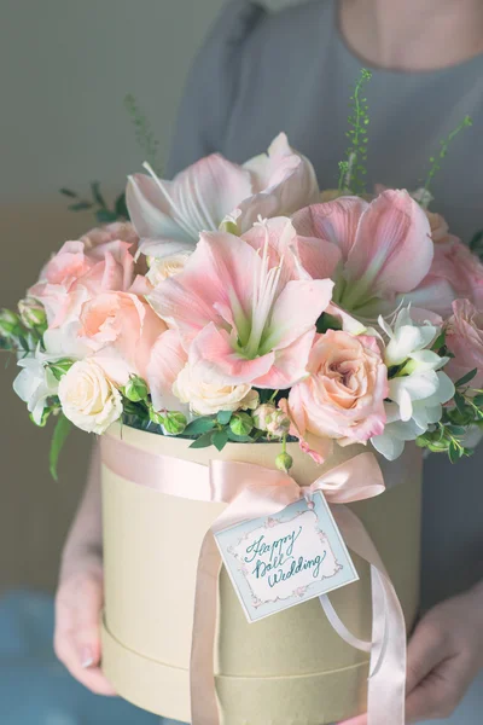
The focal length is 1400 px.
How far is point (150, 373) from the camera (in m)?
0.899
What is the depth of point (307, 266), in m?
0.896
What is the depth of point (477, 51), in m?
1.207
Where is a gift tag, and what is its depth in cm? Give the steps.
Position in the image: (286, 557)
Edge pixels: (230, 576), (342, 539)
Apparent span = √((342 − 230)² + (576 − 539)²) = 118 px
Real span ≈ 7.9 cm
Depth = focal length × real span / apparent span = 1400 × 7.9 / 118 = 93.7 cm
